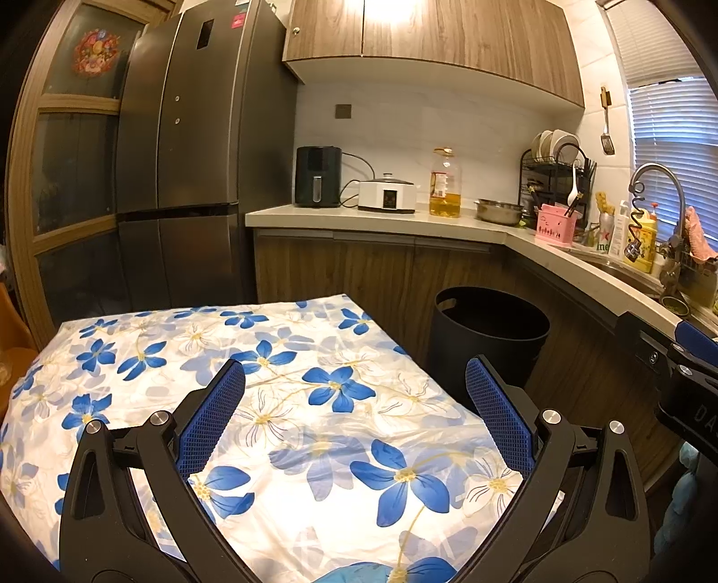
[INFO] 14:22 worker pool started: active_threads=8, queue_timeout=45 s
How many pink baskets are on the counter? Just one.
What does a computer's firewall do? It filters network traffic to block unwanted connections.
For this image, is the camera closer to the tall fridge at pixel [187, 180] or not, when compared with the surface at [124, 274]? Yes or no? Yes.
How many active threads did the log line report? 8 threads
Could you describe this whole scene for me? This is a kitchen with wood-grain cabinets, a pale countertop and a sink by a window with blinds. A table with a floral cover fills the foreground, and a dark metallic fridge stands at the back left. The black jaws of a gripper with blue pads reach in from the bottom.
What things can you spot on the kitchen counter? There is a black appliance, a white cooker, a jar of yellow liquid, a metal bowl, a dish rack with plates, a pink basket and some bottles near the sink.
